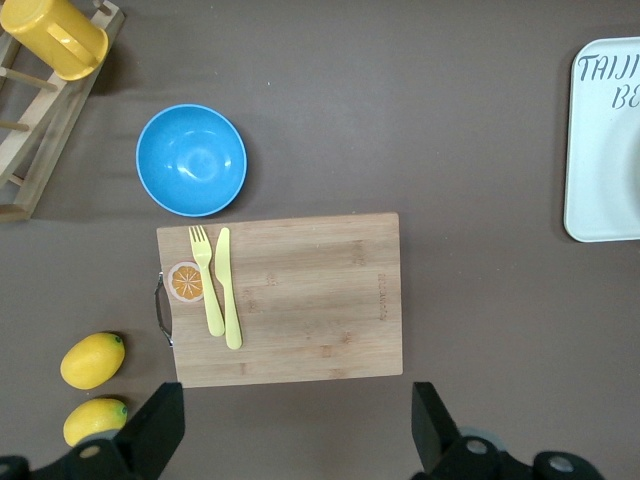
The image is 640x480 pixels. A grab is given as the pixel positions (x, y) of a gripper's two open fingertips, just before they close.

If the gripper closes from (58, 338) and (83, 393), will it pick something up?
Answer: No

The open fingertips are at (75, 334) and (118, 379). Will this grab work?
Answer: Yes

